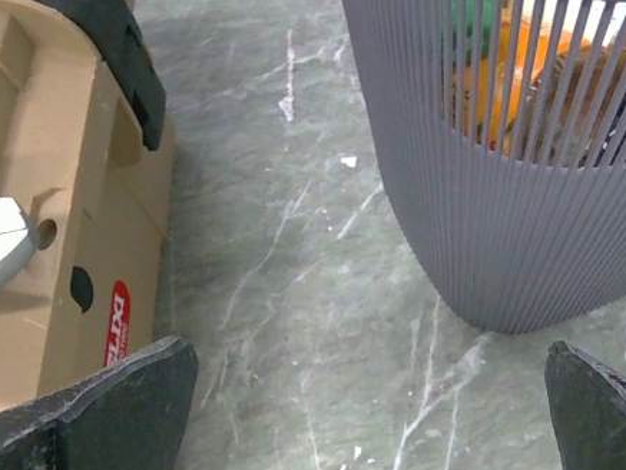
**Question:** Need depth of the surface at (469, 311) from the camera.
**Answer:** 38.1 cm

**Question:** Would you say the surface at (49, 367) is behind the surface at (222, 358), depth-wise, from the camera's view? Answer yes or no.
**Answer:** no

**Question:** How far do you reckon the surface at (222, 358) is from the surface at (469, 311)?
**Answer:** 16.7 cm

